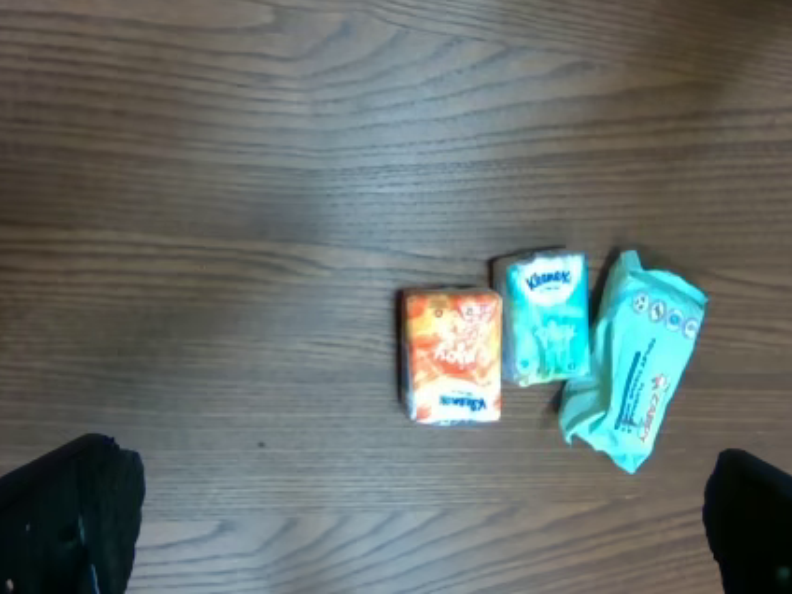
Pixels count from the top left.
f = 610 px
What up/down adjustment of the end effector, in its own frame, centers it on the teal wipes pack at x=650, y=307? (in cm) 11.6 centimetres down
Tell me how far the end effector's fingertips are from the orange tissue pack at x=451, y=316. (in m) About 0.233 metres
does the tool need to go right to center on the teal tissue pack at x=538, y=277 Yes
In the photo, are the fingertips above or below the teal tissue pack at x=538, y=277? Below
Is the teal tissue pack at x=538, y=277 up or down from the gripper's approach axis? Down
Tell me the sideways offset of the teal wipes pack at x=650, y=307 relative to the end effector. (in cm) 14.0 centimetres to the right
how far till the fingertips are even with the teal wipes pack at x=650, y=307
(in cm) About 24.7 centimetres
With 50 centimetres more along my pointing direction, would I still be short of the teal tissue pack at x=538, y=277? No
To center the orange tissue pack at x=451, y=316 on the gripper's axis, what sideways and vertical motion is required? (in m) 0.017 metres to the right / 0.100 metres down
